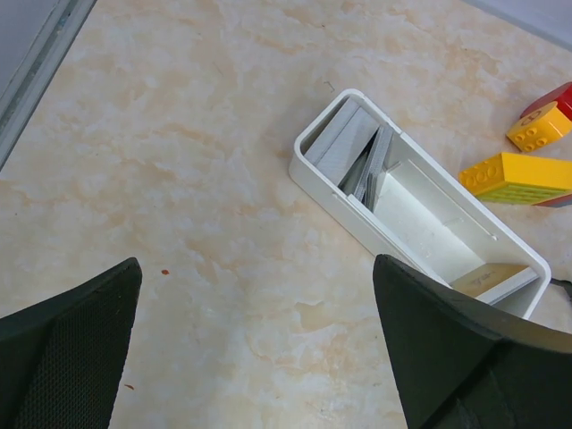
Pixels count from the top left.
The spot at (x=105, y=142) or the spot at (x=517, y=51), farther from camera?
The spot at (x=517, y=51).
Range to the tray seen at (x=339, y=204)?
371 millimetres.
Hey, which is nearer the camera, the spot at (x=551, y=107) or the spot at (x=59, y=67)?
The spot at (x=59, y=67).
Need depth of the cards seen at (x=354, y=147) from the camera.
371 millimetres.
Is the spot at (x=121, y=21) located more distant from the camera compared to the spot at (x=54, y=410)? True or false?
True.
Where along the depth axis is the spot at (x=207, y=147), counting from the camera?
394 millimetres.
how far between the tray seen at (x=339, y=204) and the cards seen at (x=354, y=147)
55 millimetres.
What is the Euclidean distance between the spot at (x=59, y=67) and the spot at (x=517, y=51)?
569 millimetres.
